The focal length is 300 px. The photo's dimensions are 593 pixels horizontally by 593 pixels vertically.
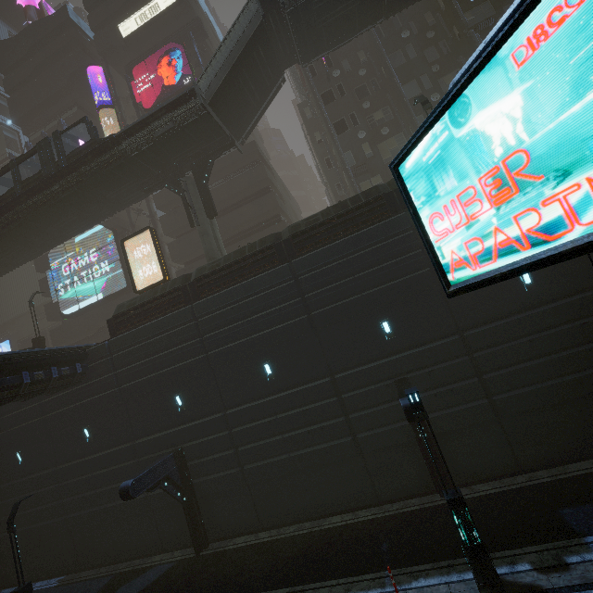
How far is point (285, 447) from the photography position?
47.2 feet

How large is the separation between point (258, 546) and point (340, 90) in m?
31.7

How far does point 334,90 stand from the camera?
2527 centimetres

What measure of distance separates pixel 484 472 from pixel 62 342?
3880cm

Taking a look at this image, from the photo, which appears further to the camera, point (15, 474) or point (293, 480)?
point (15, 474)

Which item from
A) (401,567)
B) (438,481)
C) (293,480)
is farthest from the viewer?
(293,480)

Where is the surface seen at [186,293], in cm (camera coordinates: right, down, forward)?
(-623, -18, 1683)

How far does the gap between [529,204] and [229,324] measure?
14.9m

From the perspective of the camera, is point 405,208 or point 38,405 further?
point 38,405

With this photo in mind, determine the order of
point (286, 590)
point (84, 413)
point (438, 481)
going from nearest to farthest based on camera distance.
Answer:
point (286, 590) < point (438, 481) < point (84, 413)

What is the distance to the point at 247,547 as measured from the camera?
13.7 meters

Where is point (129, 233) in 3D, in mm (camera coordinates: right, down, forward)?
(-18878, -7060, 33469)

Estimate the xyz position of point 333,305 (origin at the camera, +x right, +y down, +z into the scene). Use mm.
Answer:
(1764, 424, 14289)

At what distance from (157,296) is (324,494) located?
45.1 ft

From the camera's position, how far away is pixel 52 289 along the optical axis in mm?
32875

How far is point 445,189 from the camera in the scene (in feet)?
8.56

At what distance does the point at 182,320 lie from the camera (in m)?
16.3

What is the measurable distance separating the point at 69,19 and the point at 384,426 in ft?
179

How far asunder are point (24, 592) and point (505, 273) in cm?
2018

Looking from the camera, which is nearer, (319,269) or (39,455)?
(319,269)

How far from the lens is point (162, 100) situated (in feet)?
94.2

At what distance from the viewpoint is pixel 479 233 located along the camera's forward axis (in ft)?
7.97

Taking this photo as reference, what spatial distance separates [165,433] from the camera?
16.1 m
